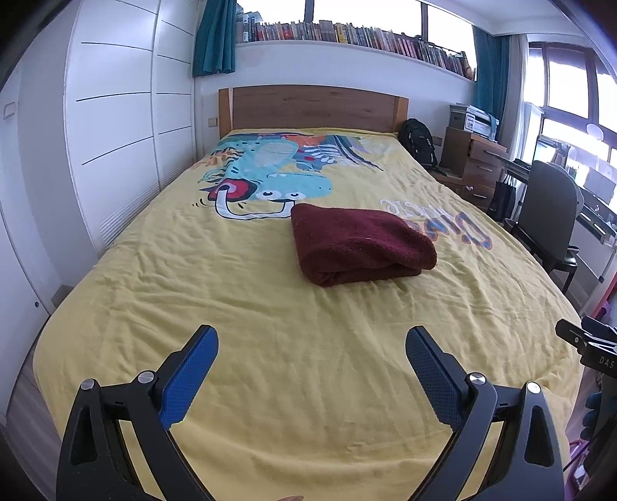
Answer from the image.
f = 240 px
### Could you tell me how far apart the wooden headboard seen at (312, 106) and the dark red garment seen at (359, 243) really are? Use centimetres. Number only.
168.2

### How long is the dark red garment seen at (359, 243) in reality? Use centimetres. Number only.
25.2

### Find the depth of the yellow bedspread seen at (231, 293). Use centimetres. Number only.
40.7

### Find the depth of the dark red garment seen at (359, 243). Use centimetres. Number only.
41.1

